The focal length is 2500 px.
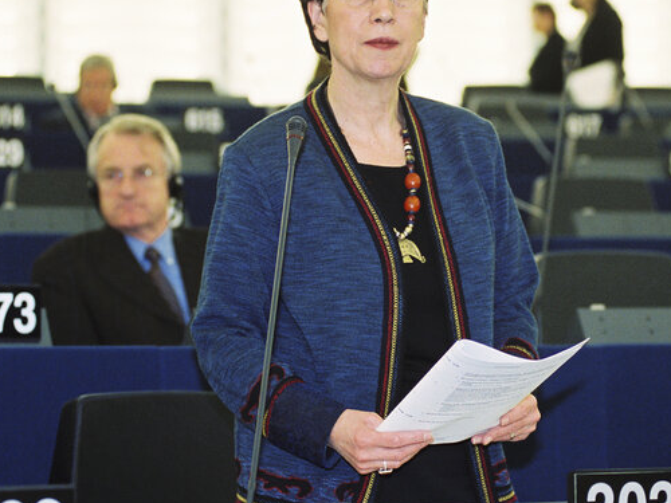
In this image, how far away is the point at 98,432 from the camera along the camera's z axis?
448cm

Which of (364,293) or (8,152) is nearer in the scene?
(364,293)

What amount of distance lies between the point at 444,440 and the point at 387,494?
128 millimetres

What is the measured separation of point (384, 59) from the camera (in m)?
3.29

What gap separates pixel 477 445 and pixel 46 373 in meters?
2.14

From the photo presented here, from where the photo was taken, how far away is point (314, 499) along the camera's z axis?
10.3 ft

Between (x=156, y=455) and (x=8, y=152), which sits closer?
(x=156, y=455)

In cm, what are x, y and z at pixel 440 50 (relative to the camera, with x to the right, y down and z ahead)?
(85, -163, 2017)

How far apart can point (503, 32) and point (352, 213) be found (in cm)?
1738

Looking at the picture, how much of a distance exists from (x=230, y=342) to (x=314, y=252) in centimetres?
16

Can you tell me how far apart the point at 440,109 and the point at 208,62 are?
1652 centimetres

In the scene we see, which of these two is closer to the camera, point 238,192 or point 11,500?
point 11,500

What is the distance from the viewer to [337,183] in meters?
3.23

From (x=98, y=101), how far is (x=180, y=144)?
1.38m

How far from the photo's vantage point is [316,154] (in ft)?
10.7

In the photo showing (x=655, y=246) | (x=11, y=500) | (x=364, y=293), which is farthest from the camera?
(x=655, y=246)

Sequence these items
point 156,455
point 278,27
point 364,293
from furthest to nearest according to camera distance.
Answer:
1. point 278,27
2. point 156,455
3. point 364,293

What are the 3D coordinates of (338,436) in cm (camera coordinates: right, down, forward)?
(0, 22, 297)

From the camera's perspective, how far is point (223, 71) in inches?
784

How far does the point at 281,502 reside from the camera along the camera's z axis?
3121 millimetres

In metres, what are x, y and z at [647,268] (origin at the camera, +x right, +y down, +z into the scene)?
(0.87, 0.05, 6.91)

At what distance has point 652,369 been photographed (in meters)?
5.34

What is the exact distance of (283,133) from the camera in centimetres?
327
